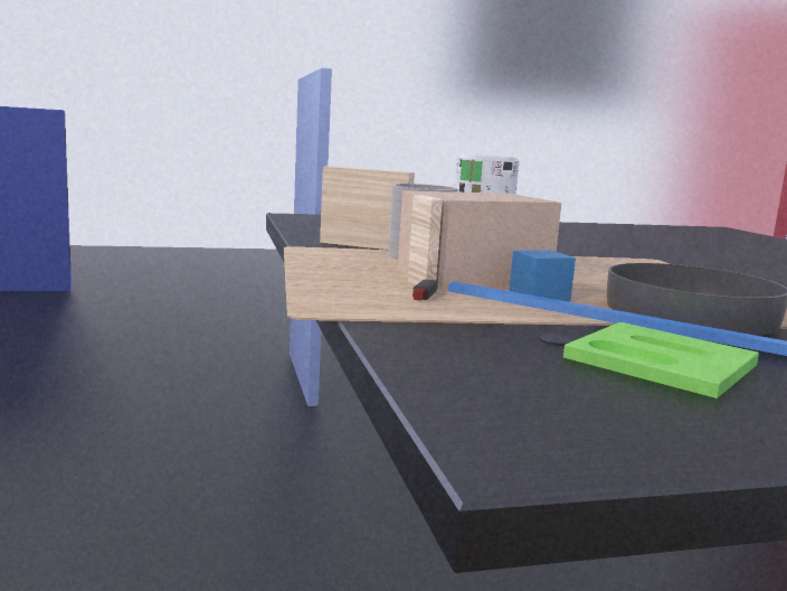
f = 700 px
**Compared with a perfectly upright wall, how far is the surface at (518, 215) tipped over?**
About 0°

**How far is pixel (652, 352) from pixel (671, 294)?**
About 98 mm

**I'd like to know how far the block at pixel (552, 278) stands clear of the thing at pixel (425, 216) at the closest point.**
About 64 mm

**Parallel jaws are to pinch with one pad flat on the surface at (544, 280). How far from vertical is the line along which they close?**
About 90°

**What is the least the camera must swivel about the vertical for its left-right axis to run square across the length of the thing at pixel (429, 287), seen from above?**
About 15°

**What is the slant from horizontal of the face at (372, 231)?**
About 90°

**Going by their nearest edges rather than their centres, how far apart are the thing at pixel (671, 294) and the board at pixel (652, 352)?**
About 39 mm

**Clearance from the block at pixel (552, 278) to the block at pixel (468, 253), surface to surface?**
About 24 mm

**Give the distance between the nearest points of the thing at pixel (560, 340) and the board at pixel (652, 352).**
About 10 mm

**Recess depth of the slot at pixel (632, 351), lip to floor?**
About 5 mm

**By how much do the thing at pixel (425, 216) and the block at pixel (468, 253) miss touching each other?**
About 4 mm

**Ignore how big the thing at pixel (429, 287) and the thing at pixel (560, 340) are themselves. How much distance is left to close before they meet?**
About 107 mm

